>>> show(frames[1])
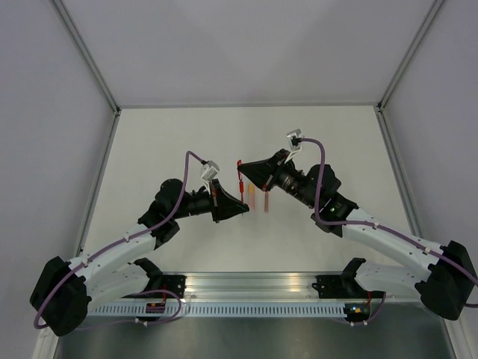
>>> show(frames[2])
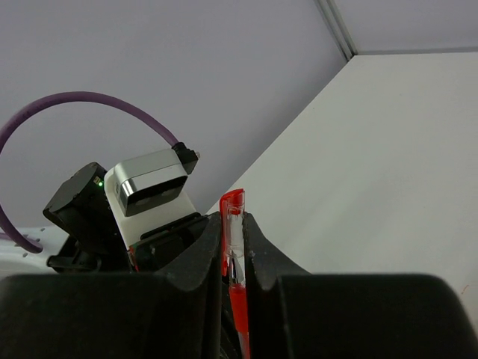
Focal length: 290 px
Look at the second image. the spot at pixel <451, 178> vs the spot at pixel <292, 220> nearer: The spot at pixel <451, 178>
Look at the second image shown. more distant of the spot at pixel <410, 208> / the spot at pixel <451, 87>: The spot at pixel <451, 87>
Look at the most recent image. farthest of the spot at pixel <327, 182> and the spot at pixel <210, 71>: The spot at pixel <210, 71>
